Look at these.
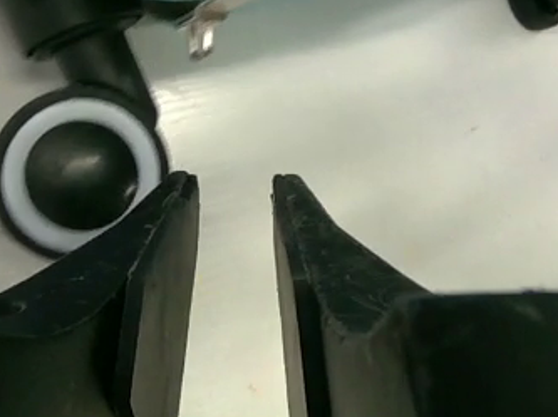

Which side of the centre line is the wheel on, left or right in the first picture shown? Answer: left
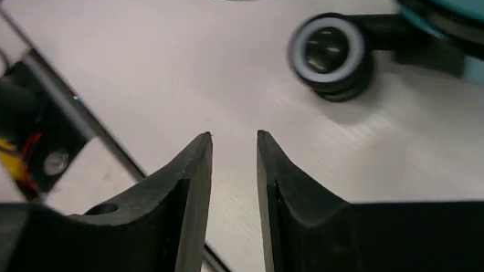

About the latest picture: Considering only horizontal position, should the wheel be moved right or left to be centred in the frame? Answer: left
